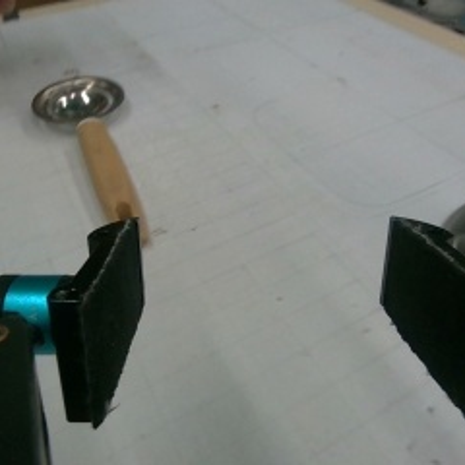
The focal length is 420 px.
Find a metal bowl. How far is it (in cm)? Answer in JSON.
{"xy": [80, 97], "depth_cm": 35.4}
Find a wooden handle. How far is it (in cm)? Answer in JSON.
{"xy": [113, 186], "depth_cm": 25.8}
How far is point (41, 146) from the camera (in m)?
0.321
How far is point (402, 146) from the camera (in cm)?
30.4
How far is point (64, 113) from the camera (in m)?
0.340
